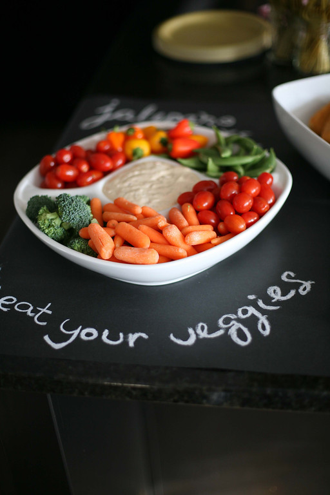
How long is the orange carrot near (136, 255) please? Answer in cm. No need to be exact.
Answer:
5
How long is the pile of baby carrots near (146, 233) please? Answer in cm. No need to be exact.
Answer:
17
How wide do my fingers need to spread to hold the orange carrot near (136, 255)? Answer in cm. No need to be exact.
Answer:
2
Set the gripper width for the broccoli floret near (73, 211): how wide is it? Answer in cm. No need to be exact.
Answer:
5
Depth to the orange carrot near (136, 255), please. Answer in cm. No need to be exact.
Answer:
90
